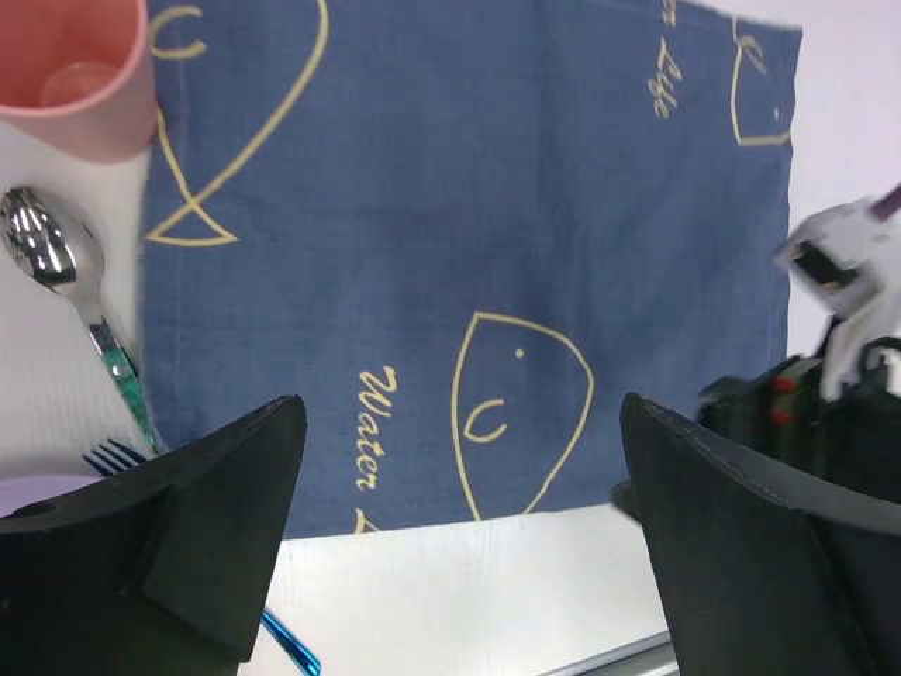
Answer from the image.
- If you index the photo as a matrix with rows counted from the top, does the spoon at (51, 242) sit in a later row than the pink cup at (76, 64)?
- yes
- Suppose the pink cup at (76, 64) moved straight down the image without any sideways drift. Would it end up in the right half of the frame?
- no
